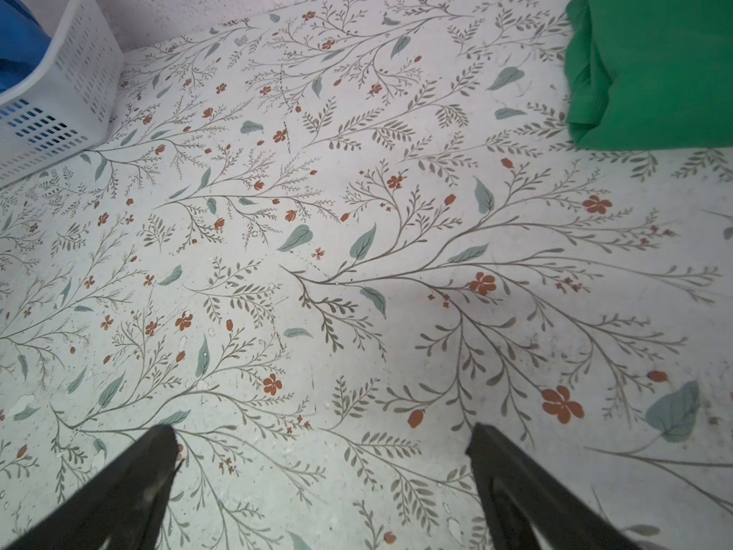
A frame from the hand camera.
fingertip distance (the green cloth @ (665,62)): 27.7 centimeters
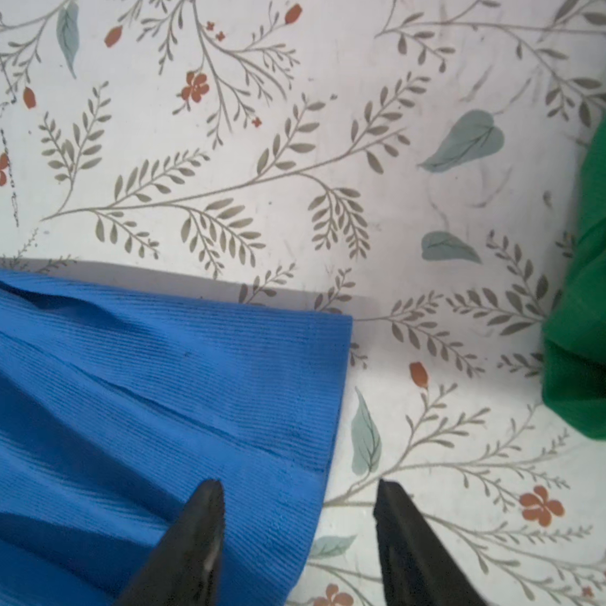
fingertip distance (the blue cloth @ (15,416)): 14.8 centimeters
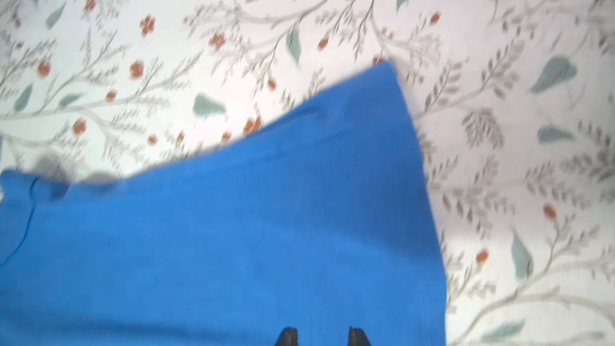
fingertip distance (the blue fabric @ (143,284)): 18.4 centimeters
